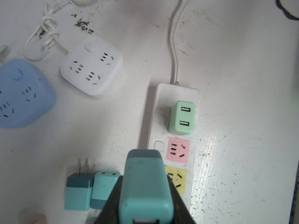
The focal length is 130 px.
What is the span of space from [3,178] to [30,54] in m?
0.23

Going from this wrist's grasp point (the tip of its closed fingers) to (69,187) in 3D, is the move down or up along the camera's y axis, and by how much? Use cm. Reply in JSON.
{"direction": "down", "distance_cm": 6.1}

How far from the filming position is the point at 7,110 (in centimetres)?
20.2

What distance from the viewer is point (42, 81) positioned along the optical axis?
216 millimetres

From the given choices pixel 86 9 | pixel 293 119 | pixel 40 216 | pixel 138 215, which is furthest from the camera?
pixel 86 9

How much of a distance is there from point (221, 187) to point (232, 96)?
160 millimetres

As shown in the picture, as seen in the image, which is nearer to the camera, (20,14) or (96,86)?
(96,86)

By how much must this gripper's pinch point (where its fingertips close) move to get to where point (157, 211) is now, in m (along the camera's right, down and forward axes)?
(0.009, -0.005, -0.034)

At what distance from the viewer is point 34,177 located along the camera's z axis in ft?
0.71

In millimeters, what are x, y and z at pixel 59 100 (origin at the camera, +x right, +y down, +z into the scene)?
(-178, -22, 242)

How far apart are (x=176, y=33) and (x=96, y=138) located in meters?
0.27

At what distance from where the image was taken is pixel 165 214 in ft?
0.20

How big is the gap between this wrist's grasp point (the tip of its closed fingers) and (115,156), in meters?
0.15

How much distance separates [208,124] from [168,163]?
107 mm

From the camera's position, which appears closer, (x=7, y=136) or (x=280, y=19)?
(x=7, y=136)

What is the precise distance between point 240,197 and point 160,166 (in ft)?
0.76

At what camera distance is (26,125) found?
0.745 feet

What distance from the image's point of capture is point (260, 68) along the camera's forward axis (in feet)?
0.88

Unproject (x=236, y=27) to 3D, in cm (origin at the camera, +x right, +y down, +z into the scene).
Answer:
(19.3, -17.4, 28.4)

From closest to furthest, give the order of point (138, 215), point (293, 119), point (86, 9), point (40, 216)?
point (138, 215) < point (40, 216) < point (293, 119) < point (86, 9)

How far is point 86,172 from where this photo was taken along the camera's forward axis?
0.727 ft

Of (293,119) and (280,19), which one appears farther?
(280,19)

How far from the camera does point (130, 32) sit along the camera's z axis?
27.3cm

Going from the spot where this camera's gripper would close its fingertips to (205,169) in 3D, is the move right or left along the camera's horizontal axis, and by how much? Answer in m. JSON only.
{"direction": "right", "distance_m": 0.104}

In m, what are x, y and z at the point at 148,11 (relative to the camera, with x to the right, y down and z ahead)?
(-0.004, -0.213, 0.282)

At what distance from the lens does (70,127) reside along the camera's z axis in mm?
234
